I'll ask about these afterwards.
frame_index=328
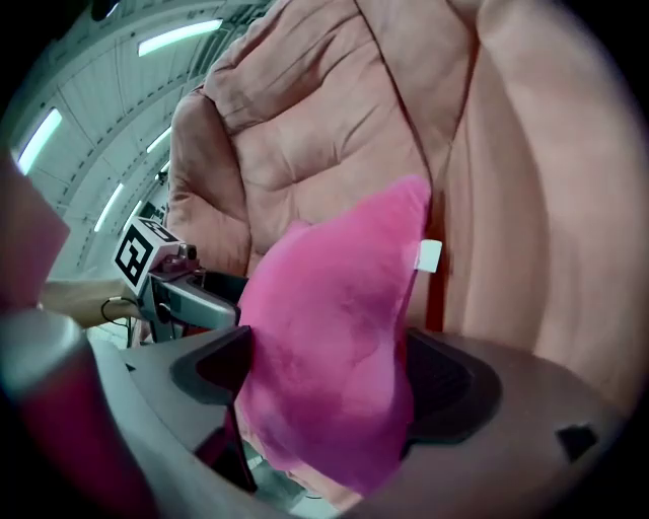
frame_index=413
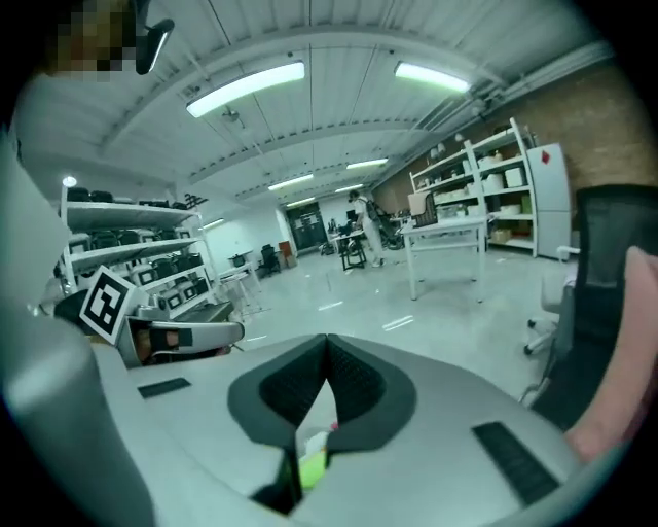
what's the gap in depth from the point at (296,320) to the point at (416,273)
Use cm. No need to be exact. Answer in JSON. {"estimate_cm": 38}
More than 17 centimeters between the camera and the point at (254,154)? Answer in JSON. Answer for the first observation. {"estimate": true}
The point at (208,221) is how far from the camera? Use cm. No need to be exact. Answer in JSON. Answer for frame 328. {"estimate_cm": 26}
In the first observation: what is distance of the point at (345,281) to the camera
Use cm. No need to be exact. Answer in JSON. {"estimate_cm": 11}
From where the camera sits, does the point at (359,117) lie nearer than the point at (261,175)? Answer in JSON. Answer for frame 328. {"estimate": true}
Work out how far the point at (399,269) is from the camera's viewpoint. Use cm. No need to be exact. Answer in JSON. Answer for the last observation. {"estimate_cm": 267}
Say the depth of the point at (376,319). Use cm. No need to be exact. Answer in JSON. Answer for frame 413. {"estimate_cm": 151}
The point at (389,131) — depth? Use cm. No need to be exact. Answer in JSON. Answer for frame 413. {"estimate_cm": 259}
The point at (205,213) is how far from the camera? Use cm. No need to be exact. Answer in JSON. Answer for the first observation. {"estimate_cm": 26}
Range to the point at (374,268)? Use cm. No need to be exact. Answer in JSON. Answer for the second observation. {"estimate_cm": 312}
